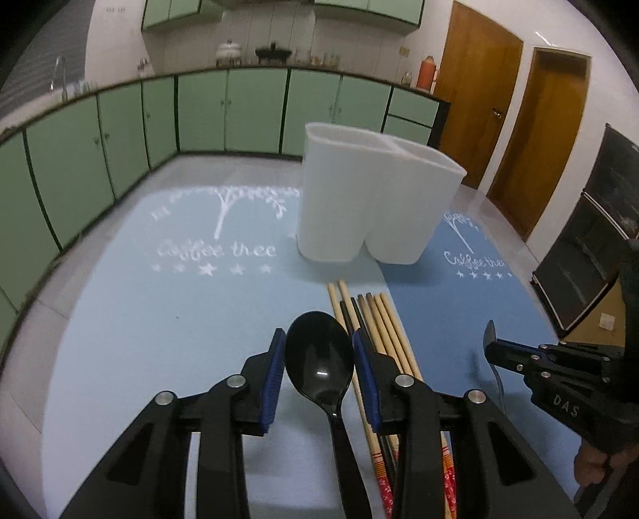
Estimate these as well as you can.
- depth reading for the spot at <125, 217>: 104.6 cm
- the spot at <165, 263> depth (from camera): 21.1 cm
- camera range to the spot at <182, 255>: 22.3 cm
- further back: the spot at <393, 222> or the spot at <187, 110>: the spot at <187, 110>
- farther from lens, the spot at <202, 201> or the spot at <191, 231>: the spot at <202, 201>
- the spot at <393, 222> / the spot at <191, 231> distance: 21.7 cm
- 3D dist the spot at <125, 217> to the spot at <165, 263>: 129.6 cm
